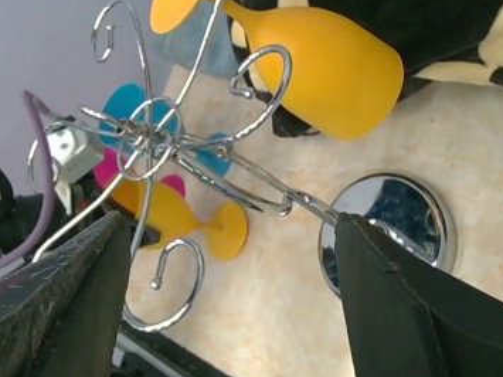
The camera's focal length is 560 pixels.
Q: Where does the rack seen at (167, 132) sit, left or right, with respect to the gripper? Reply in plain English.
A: From the hand's current position, the rack seen at (167, 132) is to the left.
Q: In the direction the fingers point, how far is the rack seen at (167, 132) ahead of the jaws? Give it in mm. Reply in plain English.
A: Along the tool axis, the rack seen at (167, 132) sits beyond the tool tip by 151 mm.
